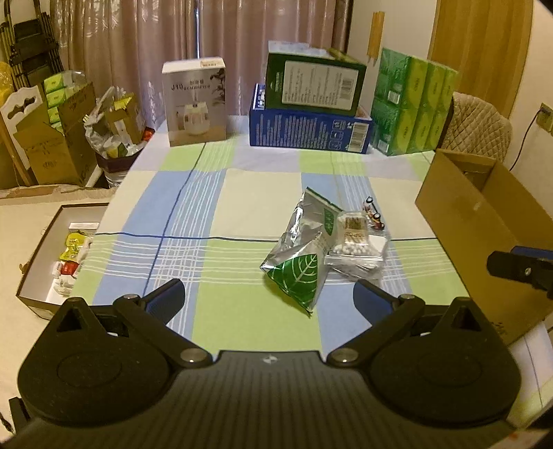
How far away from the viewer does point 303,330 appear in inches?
11.08

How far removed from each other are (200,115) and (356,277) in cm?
45.1

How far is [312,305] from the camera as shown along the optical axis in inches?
11.90

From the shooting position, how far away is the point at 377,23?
768 millimetres

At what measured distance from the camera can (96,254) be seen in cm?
33.1

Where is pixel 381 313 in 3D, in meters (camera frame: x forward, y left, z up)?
(0.102, -0.050, -0.042)

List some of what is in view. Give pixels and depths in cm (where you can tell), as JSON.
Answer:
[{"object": "low floor box", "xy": [58, 255], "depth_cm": 58.6}, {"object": "open cardboard box", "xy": [484, 221], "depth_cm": 28.1}, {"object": "green leaf", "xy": [298, 265], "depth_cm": 30.8}, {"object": "small toy car", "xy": [373, 212]}, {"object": "checked tablecloth", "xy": [214, 213], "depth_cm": 41.3}, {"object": "white carton", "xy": [195, 99], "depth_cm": 49.4}]

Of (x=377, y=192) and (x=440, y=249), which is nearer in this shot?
(x=440, y=249)

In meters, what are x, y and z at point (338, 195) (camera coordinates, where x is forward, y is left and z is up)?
(0.468, -0.127, 0.044)

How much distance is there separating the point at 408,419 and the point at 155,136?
686 millimetres

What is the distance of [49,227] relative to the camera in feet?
1.852

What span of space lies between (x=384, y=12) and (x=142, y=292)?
1.201m

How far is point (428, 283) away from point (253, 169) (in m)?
0.381

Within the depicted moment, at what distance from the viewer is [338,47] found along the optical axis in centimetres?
119.9

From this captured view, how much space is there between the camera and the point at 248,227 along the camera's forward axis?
396 millimetres

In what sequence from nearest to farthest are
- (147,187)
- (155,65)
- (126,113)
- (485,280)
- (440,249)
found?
1. (485,280)
2. (440,249)
3. (147,187)
4. (126,113)
5. (155,65)

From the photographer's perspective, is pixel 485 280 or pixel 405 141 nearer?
pixel 485 280

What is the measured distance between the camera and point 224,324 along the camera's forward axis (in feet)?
0.922
